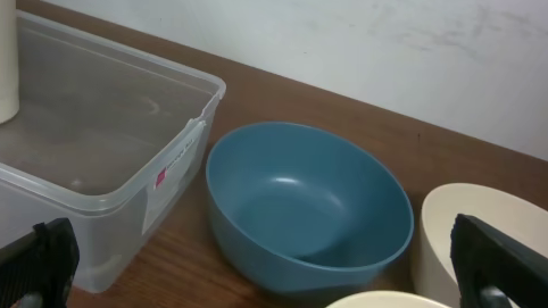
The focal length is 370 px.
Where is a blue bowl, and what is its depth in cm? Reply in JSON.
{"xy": [312, 224], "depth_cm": 34.4}
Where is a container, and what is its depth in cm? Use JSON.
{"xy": [90, 160], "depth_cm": 35.7}
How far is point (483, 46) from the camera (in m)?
0.546
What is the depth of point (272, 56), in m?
0.639
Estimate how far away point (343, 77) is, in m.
0.622
